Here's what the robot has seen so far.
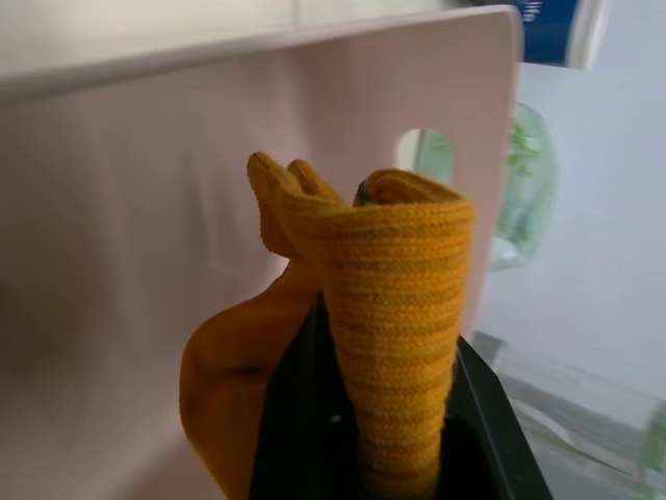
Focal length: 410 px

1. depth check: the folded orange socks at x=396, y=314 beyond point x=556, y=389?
no
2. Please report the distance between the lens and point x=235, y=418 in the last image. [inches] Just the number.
3.6
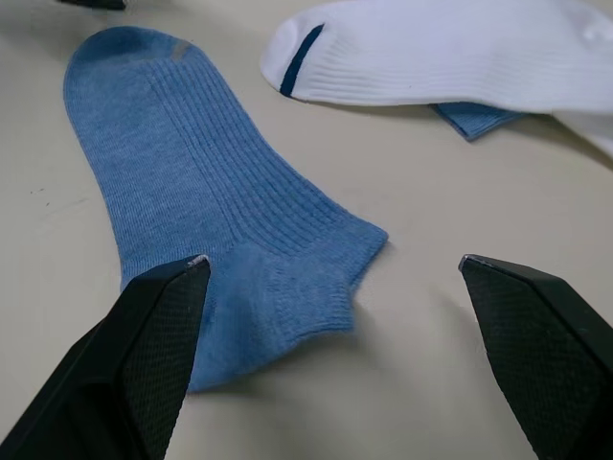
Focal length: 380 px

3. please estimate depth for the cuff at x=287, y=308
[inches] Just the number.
4.7
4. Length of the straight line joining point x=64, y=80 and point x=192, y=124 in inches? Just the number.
3.3
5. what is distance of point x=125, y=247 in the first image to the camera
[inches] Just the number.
5.9
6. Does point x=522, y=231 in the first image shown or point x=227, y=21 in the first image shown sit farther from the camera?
point x=522, y=231 in the first image shown
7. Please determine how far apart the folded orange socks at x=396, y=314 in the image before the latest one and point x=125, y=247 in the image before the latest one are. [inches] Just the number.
5.1
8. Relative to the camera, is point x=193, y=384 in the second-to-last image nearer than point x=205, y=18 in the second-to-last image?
yes
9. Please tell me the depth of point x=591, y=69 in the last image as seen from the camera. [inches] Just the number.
7.1
